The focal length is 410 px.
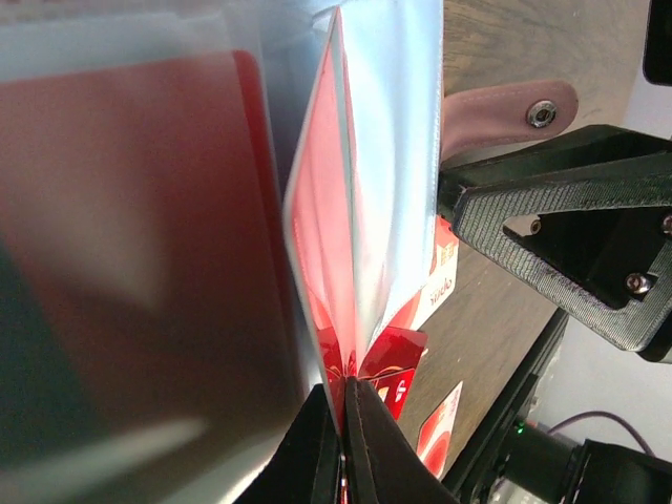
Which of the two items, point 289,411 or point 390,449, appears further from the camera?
point 289,411

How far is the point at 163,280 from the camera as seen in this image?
0.076 metres

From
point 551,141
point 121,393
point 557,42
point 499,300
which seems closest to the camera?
point 121,393

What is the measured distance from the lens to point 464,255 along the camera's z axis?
199 mm

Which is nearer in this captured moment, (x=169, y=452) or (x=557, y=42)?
(x=169, y=452)

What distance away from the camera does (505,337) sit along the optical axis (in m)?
0.334

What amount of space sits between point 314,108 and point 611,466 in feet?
1.444

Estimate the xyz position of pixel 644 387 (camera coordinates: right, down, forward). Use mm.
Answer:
(477, 208, 638)

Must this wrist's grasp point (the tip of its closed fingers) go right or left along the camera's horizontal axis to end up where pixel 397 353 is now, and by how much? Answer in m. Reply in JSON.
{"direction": "right", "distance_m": 0.022}

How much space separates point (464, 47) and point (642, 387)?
2.357 feet

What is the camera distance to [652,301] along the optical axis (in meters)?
0.131

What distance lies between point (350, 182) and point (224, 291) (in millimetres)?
39

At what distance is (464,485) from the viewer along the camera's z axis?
36.8cm

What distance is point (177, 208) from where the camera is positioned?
0.243 feet

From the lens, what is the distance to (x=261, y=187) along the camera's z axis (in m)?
0.088

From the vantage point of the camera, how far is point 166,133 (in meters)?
0.068

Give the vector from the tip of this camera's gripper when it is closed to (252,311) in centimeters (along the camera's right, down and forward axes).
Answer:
(-2.1, -2.2, 0.2)

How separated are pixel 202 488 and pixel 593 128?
0.181m

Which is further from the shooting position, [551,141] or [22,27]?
[551,141]

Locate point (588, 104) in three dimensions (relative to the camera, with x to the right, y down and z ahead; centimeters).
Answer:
(19.8, -12.0, 32.4)

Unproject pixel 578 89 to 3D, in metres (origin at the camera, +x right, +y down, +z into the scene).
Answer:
(0.165, -0.115, 0.282)

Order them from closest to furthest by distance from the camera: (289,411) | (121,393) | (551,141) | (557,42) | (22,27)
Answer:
(22,27)
(121,393)
(289,411)
(551,141)
(557,42)

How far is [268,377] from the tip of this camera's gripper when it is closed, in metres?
0.024

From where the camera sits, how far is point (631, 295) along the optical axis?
0.134m

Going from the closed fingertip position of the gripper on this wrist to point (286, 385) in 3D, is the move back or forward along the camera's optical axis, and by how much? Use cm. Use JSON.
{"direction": "forward", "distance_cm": 2.0}

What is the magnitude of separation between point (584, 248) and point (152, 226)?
5.65 inches
